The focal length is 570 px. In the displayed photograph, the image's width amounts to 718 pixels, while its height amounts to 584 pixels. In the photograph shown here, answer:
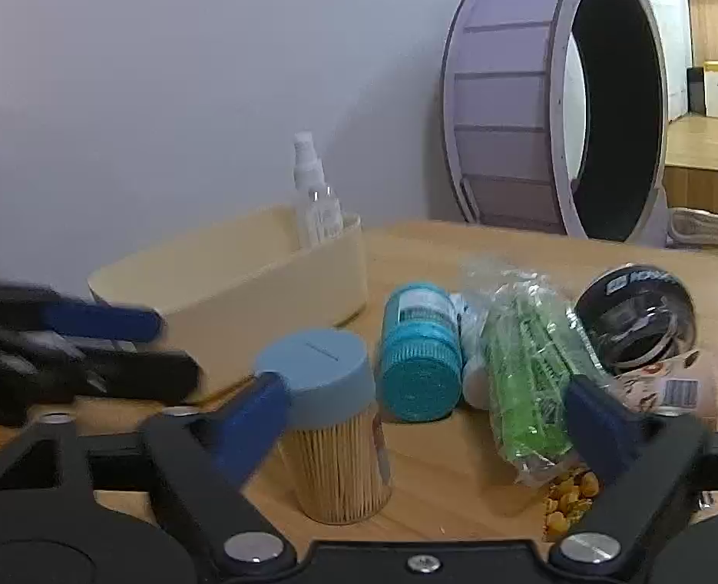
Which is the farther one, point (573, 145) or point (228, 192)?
point (573, 145)

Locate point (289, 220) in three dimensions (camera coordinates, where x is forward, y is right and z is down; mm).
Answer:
(516, -64, -64)

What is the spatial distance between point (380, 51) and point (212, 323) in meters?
1.047

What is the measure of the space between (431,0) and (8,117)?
3.376 feet

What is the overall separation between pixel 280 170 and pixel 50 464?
1073mm

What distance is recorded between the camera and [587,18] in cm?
147.0

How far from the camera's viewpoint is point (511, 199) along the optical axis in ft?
3.989

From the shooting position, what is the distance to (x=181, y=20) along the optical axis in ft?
2.932

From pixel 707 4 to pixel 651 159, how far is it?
2.111 metres

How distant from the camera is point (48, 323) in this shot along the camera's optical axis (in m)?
0.250

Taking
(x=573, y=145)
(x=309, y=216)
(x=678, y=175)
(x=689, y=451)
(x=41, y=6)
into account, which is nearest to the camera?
(x=689, y=451)

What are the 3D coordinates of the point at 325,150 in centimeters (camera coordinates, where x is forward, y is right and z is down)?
(118.2, -7.2, -29.5)

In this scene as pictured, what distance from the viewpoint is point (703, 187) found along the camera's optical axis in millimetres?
1866

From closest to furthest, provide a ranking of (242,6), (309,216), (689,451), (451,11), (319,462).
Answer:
(689,451) < (319,462) < (309,216) < (242,6) < (451,11)

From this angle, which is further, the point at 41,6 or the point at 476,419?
the point at 41,6

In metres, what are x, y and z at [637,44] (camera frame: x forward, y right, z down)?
(1.451, 0.824, -0.736)

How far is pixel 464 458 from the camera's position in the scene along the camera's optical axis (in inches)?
11.05

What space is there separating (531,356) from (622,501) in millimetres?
194

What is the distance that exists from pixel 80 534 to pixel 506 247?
508 millimetres

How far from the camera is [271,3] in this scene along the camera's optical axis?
3.298 feet

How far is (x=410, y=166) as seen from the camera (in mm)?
1371

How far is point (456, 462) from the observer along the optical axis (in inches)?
10.99

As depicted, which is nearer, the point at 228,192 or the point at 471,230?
the point at 471,230
